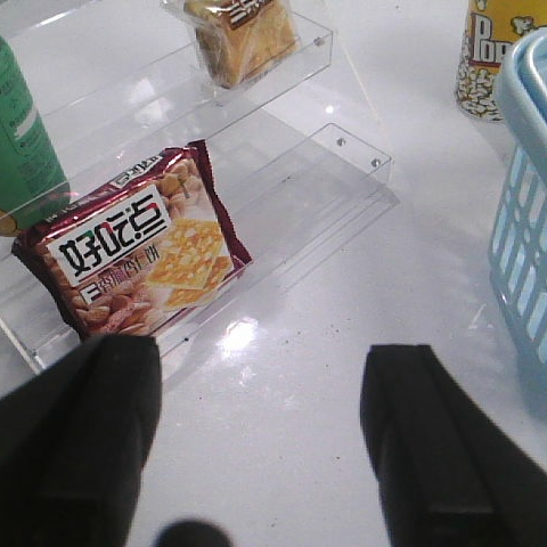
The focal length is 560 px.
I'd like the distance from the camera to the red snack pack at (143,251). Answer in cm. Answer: 38.4 centimeters
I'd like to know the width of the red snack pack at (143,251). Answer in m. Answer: 0.136 meters
